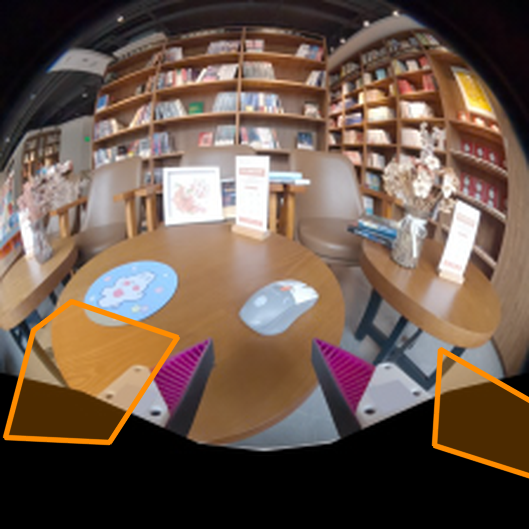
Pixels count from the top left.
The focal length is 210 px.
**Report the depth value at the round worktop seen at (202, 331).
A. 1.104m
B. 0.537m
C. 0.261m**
C

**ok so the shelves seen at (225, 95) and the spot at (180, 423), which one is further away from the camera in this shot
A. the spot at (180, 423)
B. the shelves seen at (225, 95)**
B

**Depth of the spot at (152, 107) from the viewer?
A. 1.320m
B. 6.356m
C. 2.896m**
A

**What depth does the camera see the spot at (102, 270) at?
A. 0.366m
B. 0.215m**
A

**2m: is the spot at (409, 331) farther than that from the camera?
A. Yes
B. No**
B

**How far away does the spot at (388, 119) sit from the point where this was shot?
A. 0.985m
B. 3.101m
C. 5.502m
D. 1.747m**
D

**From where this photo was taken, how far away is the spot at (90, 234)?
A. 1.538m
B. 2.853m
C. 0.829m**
C

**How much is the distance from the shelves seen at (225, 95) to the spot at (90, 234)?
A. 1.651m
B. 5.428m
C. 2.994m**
A

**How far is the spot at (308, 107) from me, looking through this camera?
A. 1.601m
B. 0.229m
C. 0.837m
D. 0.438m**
A

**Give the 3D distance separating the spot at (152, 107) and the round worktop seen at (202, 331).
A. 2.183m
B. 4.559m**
A

